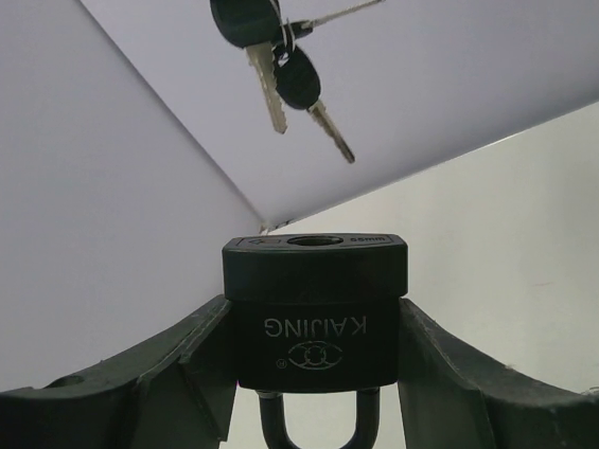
Prompt: Suppose the lens is sharp at the distance of the black lock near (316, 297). Is the key near (299, 87) blurry from being behind the focus or in front of the focus?
Response: Behind the focus

Prompt: Which of the key near (299, 87) or the black lock sits with a smaller gap to the image's lower border?
Response: The black lock

